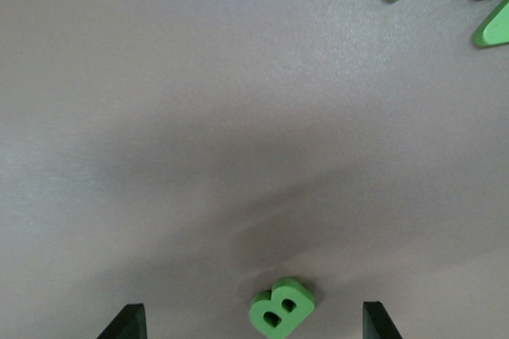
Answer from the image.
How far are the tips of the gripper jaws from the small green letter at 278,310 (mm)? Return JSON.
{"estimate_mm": 32}
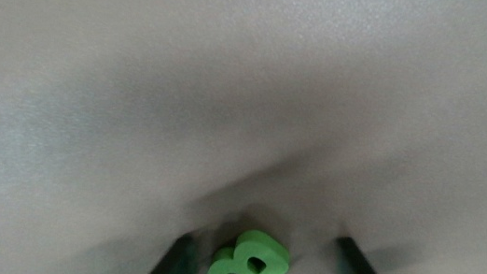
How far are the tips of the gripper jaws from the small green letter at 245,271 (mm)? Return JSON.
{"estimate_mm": 19}
